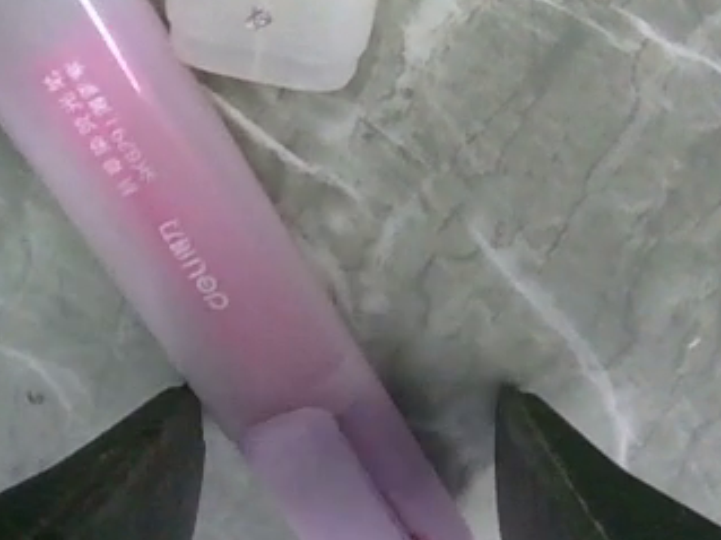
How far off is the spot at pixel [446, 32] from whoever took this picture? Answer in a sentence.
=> The camera sees the spot at pixel [446, 32] at a depth of 4.8 inches.
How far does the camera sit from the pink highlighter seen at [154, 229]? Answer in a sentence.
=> The range from the camera to the pink highlighter seen at [154, 229] is 4.8 inches.
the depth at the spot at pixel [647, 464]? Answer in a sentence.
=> Looking through the camera, the spot at pixel [647, 464] is about 6.1 inches away.
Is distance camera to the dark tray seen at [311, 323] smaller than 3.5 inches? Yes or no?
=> I don't see a dark tray.
